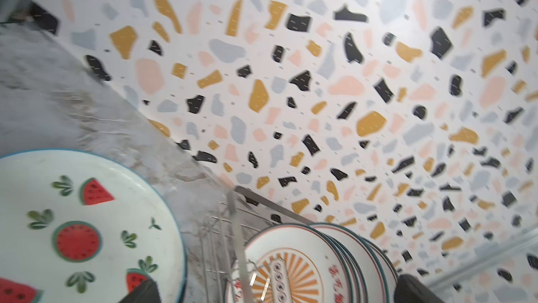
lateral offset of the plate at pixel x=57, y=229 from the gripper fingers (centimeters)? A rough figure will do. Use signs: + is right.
-20

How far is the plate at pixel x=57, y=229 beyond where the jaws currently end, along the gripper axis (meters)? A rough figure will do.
0.11

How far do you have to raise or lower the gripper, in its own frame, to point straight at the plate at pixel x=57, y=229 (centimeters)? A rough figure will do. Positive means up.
-7

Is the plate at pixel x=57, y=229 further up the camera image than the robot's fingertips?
yes

